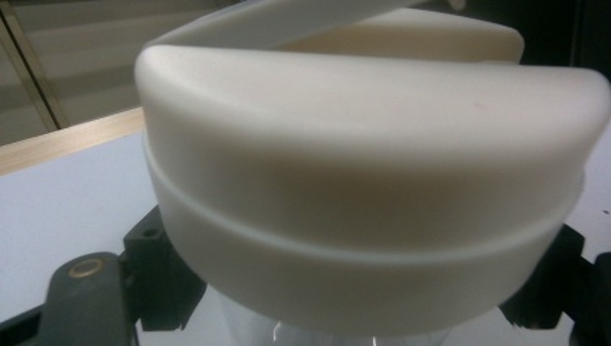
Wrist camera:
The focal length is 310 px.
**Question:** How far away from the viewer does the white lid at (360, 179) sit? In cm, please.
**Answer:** ~4 centimeters

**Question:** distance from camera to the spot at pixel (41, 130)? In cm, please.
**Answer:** ~112 centimeters

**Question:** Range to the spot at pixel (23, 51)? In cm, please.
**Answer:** ~100 centimeters

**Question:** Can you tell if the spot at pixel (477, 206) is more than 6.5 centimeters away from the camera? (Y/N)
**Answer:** N

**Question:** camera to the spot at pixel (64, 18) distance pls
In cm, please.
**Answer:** ~104 centimeters

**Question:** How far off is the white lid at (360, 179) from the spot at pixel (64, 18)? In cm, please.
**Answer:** ~140 centimeters

